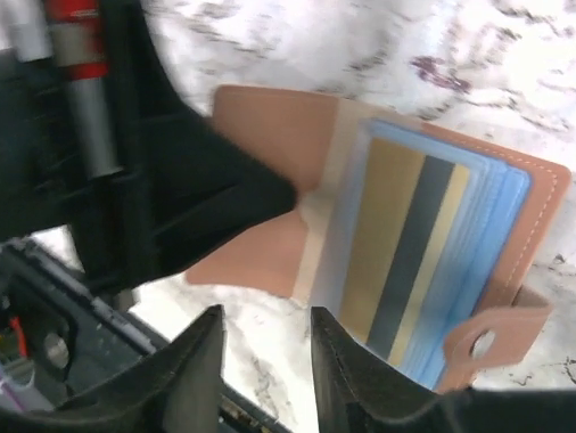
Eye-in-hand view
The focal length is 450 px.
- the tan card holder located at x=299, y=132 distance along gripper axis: 9 centimeters.
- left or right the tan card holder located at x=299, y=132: Right.
